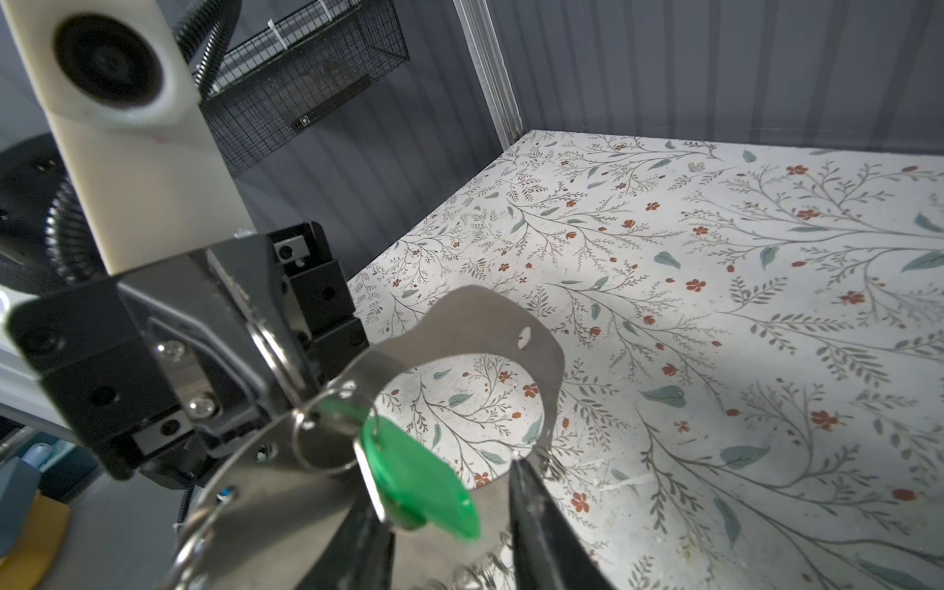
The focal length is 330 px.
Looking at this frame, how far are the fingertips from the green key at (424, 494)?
~26 millimetres

